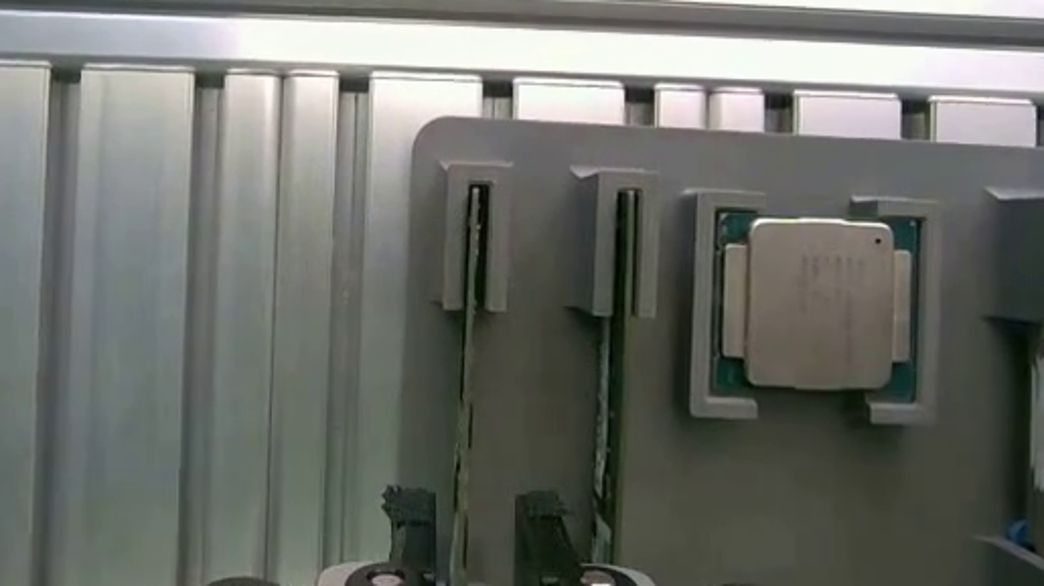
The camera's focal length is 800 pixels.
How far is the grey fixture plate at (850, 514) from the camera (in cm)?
21.9
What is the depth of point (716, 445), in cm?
21.2
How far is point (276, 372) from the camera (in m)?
0.219
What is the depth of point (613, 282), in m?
0.194
